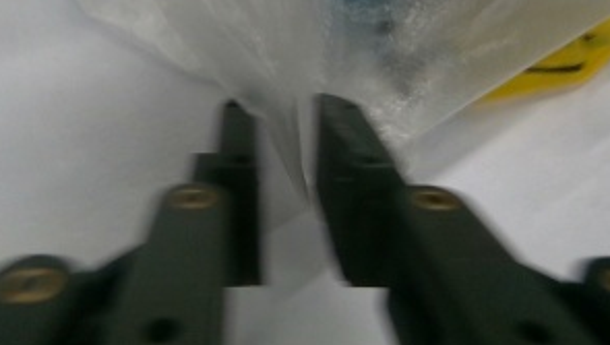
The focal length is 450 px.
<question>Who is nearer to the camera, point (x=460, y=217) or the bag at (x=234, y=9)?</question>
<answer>point (x=460, y=217)</answer>
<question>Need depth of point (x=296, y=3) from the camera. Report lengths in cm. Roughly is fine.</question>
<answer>12 cm</answer>
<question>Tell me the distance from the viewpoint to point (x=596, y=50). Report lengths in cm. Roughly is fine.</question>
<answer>17 cm</answer>
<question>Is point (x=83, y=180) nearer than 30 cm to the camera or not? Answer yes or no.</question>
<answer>yes</answer>
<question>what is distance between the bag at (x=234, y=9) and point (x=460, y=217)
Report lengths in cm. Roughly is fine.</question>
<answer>8 cm</answer>
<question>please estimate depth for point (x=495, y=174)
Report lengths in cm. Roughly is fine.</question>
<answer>15 cm</answer>
